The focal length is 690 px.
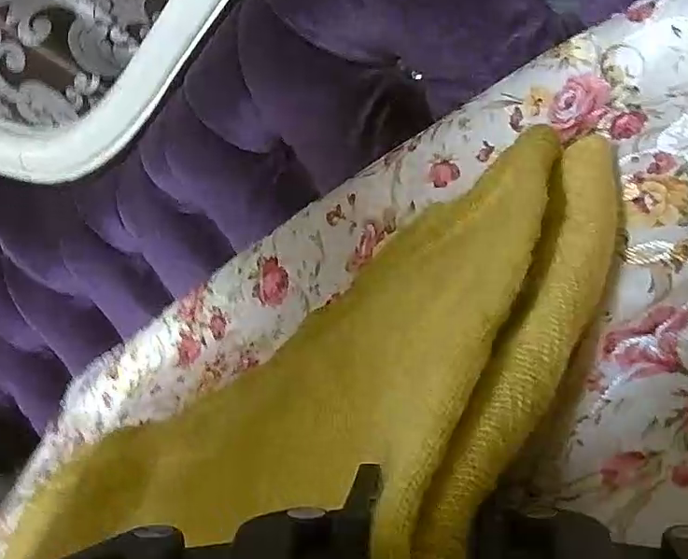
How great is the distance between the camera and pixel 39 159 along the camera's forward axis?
57.1 cm

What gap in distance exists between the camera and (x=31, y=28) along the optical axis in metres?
0.500

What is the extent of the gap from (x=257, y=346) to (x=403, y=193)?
10.9 cm

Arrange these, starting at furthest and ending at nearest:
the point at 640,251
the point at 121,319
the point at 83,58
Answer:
1. the point at 121,319
2. the point at 83,58
3. the point at 640,251

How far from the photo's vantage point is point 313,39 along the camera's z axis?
0.341 meters

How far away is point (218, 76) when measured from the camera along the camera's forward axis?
1.295 ft

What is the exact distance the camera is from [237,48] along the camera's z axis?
0.376m

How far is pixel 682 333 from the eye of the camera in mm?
135

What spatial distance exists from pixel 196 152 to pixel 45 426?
41.8 centimetres

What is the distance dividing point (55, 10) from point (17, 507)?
40.3 cm

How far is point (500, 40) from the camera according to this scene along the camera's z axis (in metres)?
0.290

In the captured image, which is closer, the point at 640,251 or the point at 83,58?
the point at 640,251

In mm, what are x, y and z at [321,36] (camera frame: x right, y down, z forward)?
(-13, -122, 336)

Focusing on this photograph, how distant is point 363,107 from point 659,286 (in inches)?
9.07

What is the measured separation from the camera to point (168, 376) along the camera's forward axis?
40.5cm

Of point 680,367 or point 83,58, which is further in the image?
point 83,58

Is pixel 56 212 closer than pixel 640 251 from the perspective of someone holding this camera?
No

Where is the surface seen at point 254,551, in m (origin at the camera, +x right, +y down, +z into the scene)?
(-0.012, 0.034, 0.084)

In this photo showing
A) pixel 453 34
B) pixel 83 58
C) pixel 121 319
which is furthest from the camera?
pixel 121 319

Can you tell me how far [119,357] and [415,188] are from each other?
0.931 feet

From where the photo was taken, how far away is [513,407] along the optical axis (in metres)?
0.134

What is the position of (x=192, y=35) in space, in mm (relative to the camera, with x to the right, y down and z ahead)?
(-97, -153, 412)

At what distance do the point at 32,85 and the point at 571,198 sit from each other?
20.07 inches
